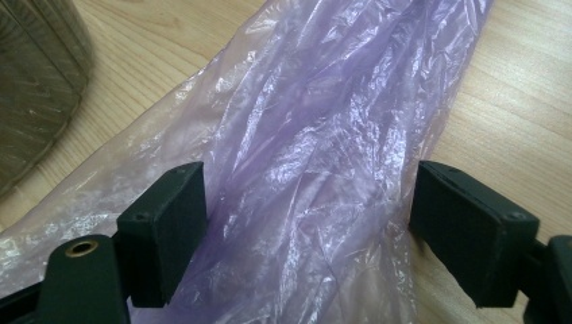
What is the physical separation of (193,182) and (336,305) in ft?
0.189

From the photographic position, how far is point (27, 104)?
10.7 centimetres

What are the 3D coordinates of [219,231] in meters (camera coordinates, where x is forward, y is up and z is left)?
(0.096, -0.023, 0.022)

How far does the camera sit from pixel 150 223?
0.060 m

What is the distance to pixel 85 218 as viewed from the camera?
0.351ft

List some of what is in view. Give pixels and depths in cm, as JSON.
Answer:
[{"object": "bag", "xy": [324, 101], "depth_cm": 13.0}]

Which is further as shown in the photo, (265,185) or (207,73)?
(207,73)

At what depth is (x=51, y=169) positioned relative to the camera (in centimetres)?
11.7

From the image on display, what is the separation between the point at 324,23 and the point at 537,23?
114mm

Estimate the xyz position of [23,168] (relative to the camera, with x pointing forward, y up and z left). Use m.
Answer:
(0.112, -0.002, 0.101)

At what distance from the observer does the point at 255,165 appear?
0.115 meters

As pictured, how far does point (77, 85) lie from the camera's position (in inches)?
4.93

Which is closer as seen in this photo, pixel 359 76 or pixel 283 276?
pixel 283 276

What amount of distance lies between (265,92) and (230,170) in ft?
0.136

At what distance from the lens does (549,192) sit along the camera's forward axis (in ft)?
0.354

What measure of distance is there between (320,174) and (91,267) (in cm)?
7.9

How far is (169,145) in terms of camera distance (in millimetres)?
122

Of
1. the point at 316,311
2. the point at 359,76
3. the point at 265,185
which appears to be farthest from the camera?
the point at 359,76
